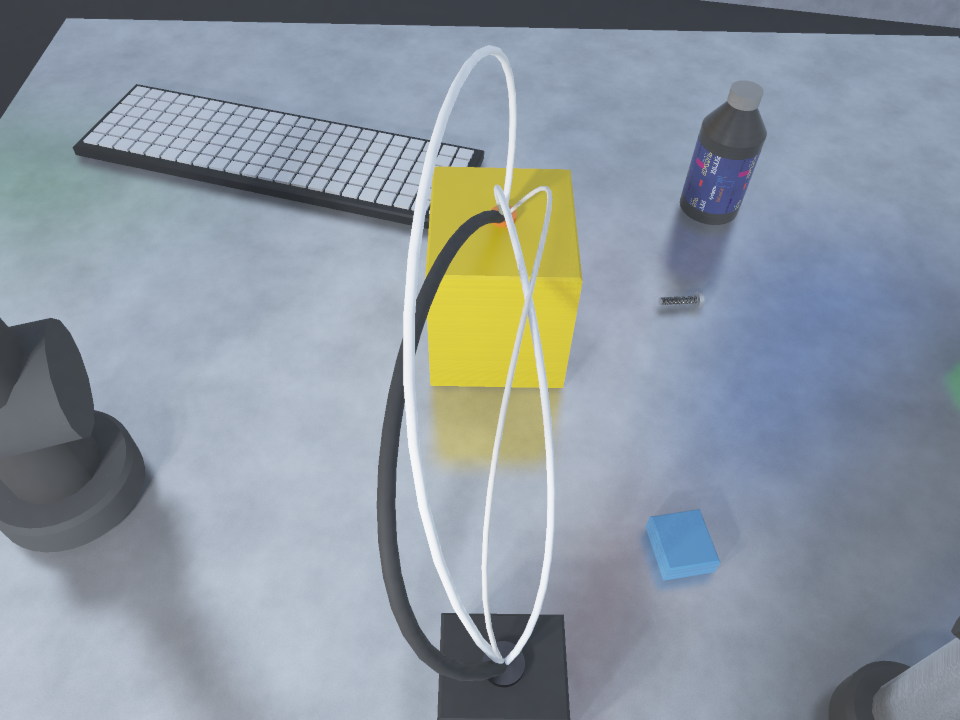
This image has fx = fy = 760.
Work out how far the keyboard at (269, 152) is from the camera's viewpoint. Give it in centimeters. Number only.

83.2

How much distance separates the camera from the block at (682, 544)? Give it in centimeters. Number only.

55.4

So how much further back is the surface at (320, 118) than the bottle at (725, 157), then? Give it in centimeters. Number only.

16.6

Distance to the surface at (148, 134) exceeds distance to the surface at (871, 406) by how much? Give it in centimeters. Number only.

18.8

